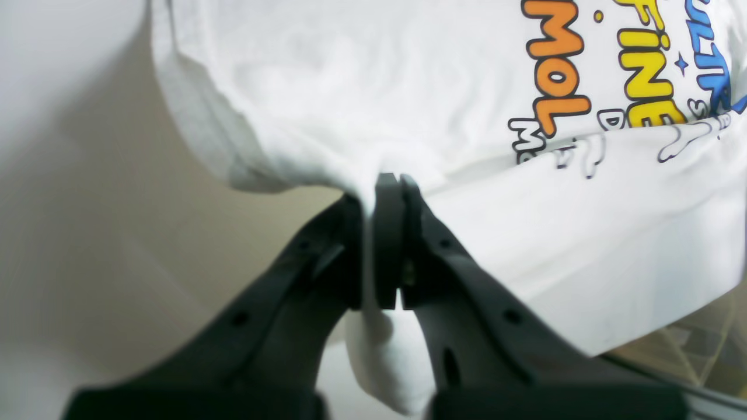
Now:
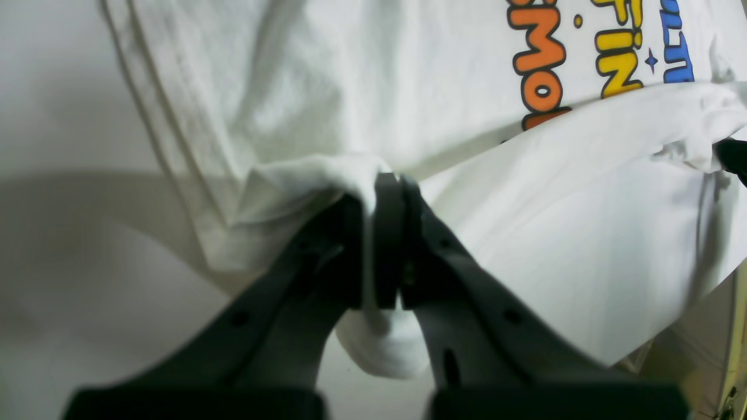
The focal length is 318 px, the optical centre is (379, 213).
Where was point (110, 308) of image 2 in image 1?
[208, 200]
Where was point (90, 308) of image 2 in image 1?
[195, 198]
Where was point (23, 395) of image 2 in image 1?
[146, 257]
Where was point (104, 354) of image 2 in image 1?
[202, 235]
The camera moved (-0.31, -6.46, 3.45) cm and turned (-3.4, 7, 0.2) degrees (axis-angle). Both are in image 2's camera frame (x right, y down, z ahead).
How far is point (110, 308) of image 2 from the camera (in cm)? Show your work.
Same point in image 1: (208, 200)
Lens distortion: small
With the camera's turn undone = (208, 200) rotated by (3.4, -7, -0.2) degrees = (153, 180)
Parallax in y = 180 − 308 = -128 px
Pixels from centre = 180 − 213 = -33 px
Depth = (focal length × move down − pixels from centre × move ahead) / parallax = (318 × (-6.46) − (-33) × 3.45) / (-128) = (-2054.28 − (-113.85)) / (-128) = -1940.43 / (-128) = 15.2 cm
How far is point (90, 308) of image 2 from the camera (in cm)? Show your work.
Same point in image 1: (195, 198)
Lens distortion: small
With the camera's turn undone = (195, 198) rotated by (3.4, -7, -0.2) degrees = (138, 178)
Parallax in y = 178 − 308 = -130 px
Pixels from centre = 178 − 213 = -35 px
Depth = (focal length × move down − pixels from centre × move ahead) / parallax = (318 × (-6.46) − (-35) × 3.45) / (-130) = (-2054.28 − (-120.75)) / (-130) = -1933.53 / (-130) = 14.9 cm
